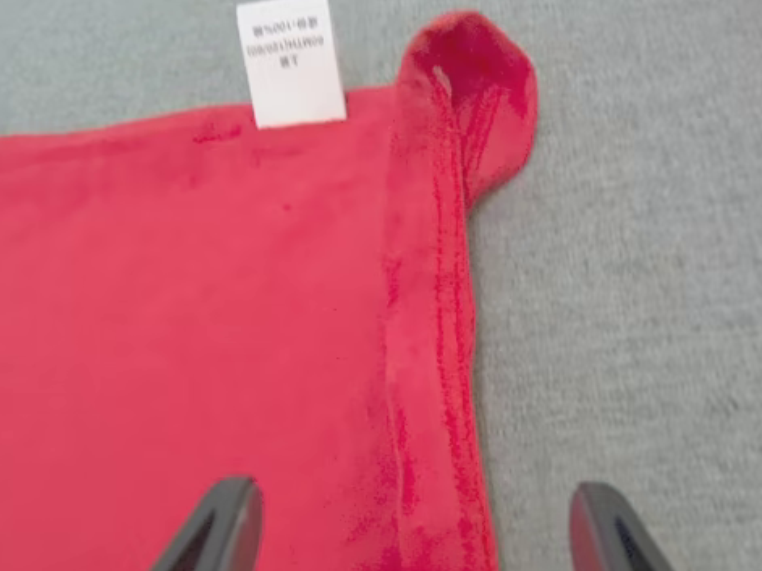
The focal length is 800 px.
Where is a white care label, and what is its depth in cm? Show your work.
Pixel: (287, 23)
Edge pixels: (248, 69), (334, 54)
Size in pixels = sqrt((334 - 248)**2 + (69 - 54)**2) = 87 px
Real size ~ 2.6 cm
Distance from the camera = focal length * real size / size in pixels = 800 * 2.6 / 87 = 23.9 cm
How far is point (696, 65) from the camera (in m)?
0.221
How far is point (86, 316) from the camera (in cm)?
21.8
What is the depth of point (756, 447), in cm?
16.4
